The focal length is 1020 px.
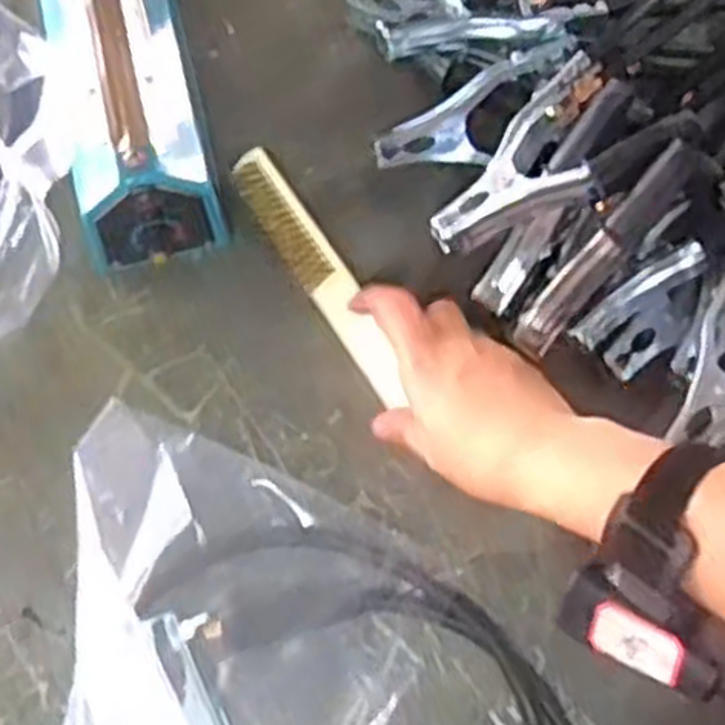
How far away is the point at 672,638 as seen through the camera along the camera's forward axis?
441mm

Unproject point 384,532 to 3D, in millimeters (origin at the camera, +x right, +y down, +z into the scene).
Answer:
(12, 86, 549)

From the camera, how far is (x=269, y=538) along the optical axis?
546mm

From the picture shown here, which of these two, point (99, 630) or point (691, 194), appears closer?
point (99, 630)

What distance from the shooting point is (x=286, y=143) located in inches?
23.62

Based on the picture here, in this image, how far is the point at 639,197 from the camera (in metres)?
0.515

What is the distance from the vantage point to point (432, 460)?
508 millimetres

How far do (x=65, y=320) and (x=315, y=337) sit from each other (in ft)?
0.458

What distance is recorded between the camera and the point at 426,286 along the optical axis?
1.879 ft

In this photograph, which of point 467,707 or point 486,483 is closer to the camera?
point 486,483

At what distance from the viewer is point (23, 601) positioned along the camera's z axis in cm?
54.1

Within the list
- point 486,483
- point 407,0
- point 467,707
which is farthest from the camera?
point 407,0

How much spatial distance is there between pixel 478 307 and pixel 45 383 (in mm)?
241

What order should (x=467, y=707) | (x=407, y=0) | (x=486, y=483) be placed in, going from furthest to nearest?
(x=407, y=0) → (x=467, y=707) → (x=486, y=483)

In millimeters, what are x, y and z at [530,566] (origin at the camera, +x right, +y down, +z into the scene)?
(87, 103, 549)

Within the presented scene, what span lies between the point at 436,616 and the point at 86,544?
6.88 inches

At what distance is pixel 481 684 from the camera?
0.538 m

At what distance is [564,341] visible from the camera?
574 mm

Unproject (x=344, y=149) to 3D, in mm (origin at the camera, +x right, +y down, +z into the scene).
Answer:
(-11, -130, 611)

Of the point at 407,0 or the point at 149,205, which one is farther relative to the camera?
the point at 407,0

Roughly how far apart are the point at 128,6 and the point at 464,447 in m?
0.291

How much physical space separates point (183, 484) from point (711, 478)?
267 mm

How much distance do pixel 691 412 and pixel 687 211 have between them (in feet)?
0.386
